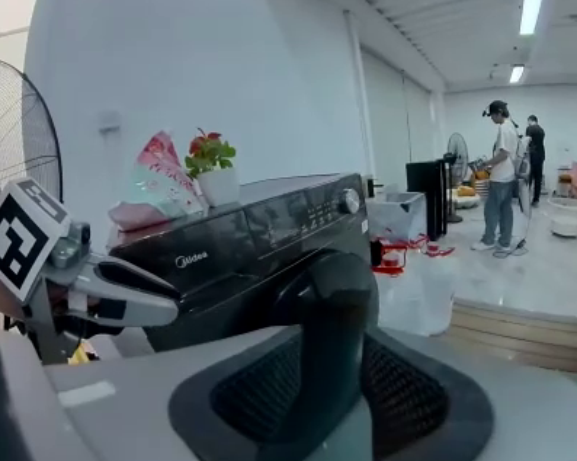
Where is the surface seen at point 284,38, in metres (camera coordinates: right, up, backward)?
(-0.084, 1.279, -1.191)

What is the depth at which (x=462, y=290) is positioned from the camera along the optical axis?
1.371 meters

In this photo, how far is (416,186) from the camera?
7.482 feet

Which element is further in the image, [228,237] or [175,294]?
[228,237]

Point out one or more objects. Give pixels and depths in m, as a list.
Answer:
- machine (239,240): 0.363 m

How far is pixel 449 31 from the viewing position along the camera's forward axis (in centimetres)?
175.5

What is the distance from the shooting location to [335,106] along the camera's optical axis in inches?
62.87

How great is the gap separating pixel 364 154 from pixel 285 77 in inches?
41.40

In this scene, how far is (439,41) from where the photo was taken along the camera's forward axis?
2065 millimetres

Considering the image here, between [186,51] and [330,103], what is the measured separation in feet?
3.608

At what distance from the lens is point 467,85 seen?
3.276 m

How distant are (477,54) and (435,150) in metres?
2.179

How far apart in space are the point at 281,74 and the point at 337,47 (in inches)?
31.99

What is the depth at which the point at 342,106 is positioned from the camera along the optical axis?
166.2 cm

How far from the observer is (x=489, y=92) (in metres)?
2.975

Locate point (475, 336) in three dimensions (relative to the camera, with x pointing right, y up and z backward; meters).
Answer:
(0.992, -0.608, -0.866)

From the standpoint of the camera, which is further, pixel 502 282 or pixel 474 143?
pixel 474 143

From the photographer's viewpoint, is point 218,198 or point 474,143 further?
point 474,143
